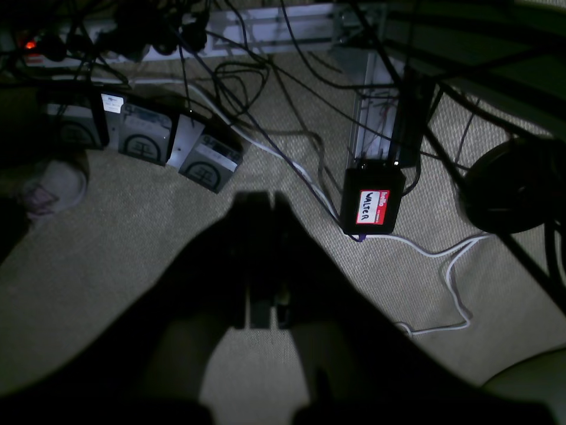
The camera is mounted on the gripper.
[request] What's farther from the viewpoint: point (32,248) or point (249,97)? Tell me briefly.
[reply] It would be point (32,248).
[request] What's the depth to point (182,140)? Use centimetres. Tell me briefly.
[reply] Point (182,140) sits about 60.4 centimeters away.
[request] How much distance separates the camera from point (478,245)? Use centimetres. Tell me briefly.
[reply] I'd say 79.8 centimeters.
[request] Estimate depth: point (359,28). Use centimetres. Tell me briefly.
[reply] That's 47.0 centimeters.
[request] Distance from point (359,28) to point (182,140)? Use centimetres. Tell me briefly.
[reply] approx 35.4 centimeters
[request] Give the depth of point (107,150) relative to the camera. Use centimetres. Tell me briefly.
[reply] Somewhere near 62.1 centimeters.
